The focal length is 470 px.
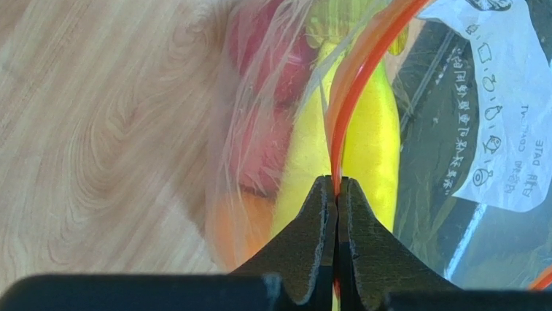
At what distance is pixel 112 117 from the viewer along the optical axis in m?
0.341

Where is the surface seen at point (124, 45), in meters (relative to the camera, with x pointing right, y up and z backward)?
(-0.102, 0.075, -0.335)

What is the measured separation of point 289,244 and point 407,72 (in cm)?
35.4

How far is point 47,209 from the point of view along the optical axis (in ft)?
1.113

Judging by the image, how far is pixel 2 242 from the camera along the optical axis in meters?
0.334

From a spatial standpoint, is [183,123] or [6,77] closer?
[6,77]

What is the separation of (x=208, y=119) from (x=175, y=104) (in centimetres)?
2.6

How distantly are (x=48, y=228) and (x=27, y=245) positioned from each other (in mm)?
16

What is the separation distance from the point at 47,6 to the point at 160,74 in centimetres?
7.9

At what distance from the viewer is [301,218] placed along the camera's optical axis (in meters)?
0.108

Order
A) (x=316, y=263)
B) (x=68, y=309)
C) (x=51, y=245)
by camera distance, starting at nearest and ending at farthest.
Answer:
(x=68, y=309) < (x=316, y=263) < (x=51, y=245)

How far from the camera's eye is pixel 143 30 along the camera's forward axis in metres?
0.336

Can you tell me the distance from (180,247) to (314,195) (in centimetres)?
26.7

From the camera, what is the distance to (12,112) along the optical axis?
0.321 metres

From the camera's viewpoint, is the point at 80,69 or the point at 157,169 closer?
the point at 80,69

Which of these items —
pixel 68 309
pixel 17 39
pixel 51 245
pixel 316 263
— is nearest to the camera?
pixel 68 309

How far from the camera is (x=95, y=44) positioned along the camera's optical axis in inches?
12.95

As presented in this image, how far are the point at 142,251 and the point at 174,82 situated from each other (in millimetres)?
125

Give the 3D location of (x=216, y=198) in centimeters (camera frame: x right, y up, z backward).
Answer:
(-4.4, -3.2, -37.5)

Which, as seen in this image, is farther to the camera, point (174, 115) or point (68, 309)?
point (174, 115)

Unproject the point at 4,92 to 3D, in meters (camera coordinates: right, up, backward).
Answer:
(-0.168, 0.040, -0.318)

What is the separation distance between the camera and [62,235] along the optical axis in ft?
1.133

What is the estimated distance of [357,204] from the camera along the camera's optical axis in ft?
0.388
